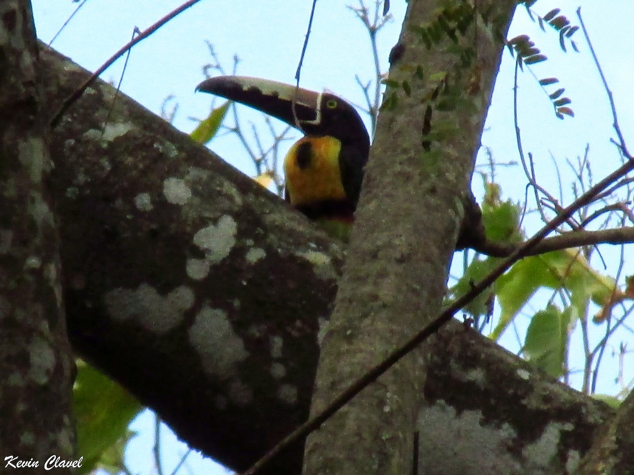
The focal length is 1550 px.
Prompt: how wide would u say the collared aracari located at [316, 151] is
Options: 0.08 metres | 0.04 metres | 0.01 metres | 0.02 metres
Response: 0.08 metres

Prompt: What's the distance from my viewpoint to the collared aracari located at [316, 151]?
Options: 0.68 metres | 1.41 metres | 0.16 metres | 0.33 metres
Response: 1.41 metres

